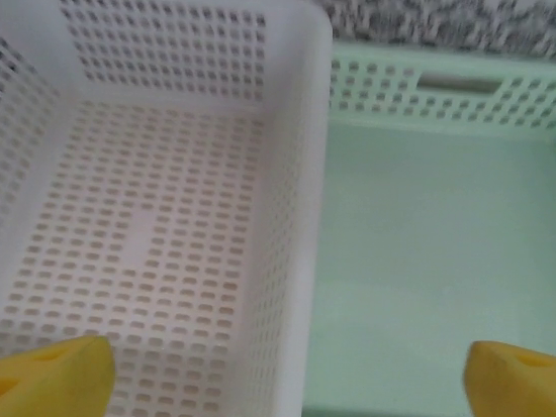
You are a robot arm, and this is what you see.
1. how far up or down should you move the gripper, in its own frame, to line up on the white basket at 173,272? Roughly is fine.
Down 10 cm.
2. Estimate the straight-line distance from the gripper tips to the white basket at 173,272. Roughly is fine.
Roughly 23 cm.
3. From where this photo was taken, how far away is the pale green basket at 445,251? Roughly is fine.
Roughly 33 cm.
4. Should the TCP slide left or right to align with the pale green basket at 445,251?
Right.
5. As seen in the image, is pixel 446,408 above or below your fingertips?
Below.
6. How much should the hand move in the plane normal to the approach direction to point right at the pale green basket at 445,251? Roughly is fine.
Right 13 cm, down 10 cm.
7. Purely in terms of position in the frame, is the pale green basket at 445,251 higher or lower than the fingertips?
Higher.
